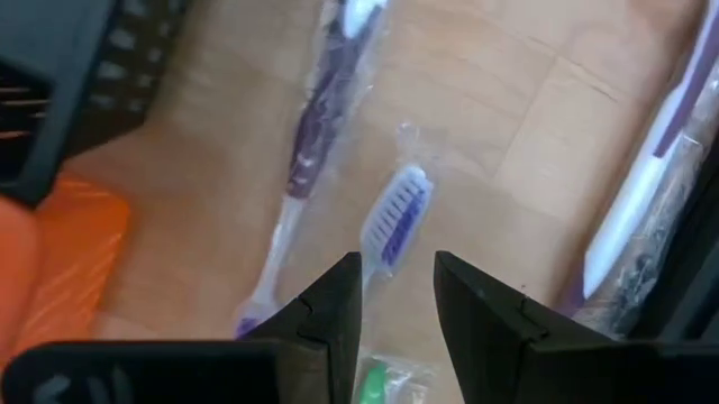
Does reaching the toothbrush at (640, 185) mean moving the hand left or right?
Right.
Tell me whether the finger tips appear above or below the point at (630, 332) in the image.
Above.
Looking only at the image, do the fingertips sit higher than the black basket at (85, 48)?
No.
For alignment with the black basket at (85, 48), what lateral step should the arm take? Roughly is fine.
Left by 57 mm.
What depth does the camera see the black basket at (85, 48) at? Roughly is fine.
60 mm.
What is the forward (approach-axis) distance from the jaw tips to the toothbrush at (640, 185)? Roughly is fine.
15 mm.
